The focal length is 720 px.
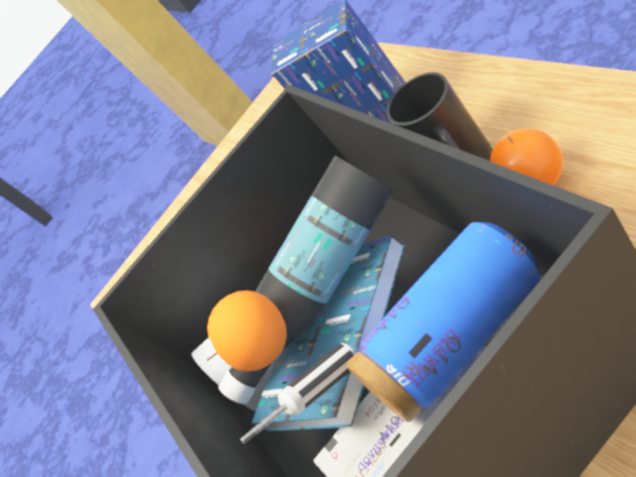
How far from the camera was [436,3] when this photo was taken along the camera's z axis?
7.494ft

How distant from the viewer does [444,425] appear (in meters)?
0.416

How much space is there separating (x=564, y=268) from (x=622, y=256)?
0.053 metres

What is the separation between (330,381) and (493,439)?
138 mm

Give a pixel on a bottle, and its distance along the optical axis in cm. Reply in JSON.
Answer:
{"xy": [315, 257], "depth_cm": 60.8}

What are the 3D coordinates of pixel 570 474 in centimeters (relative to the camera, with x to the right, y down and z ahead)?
(18.0, 16.8, 51.2)

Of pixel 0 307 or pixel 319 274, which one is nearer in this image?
pixel 319 274

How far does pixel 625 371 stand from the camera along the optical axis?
500mm

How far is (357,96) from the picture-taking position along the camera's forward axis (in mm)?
809

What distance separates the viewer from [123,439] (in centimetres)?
196.8

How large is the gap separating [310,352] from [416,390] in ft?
0.477

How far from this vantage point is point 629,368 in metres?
0.502

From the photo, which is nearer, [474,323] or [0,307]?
[474,323]

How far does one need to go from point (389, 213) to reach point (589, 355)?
1.166 feet

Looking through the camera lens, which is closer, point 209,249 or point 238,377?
point 238,377

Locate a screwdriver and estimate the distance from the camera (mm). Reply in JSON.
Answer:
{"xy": [309, 386], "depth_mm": 529}

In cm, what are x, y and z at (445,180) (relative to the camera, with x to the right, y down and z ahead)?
(10.6, -4.8, 59.5)

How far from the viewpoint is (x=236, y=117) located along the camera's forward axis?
2256mm

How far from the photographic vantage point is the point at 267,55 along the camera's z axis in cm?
277.6
